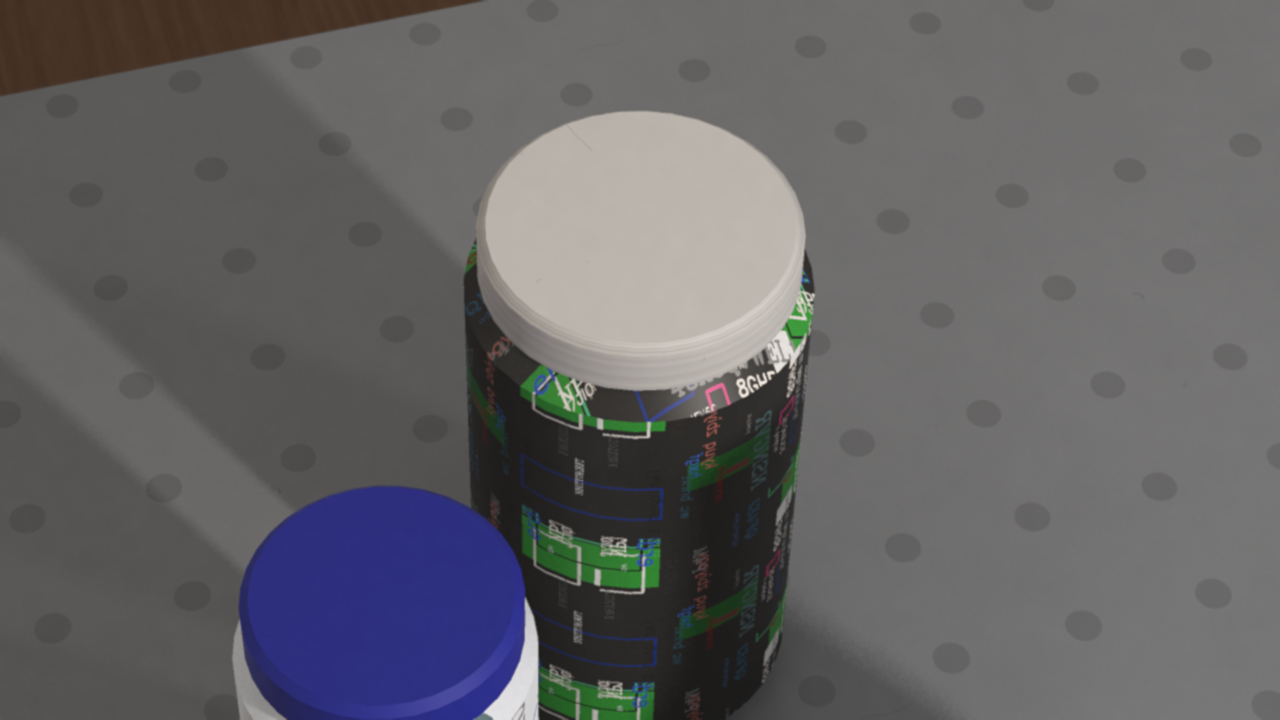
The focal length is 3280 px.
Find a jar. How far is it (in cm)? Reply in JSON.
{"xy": [641, 407], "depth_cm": 69.3}
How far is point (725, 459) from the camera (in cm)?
71.2
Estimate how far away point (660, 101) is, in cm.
93.5
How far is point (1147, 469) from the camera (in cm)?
85.5
